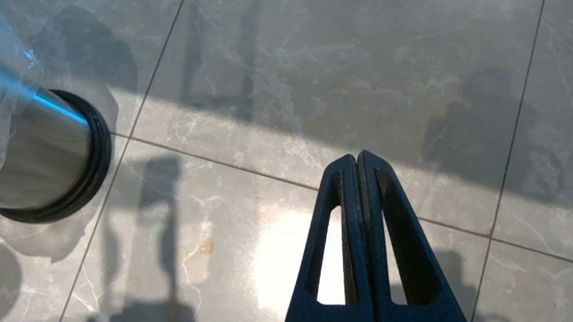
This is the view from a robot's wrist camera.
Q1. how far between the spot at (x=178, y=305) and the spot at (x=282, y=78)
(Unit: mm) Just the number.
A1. 387

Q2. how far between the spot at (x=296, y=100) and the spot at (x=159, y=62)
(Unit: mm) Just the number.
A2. 244

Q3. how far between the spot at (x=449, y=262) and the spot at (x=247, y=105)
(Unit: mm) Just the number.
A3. 392

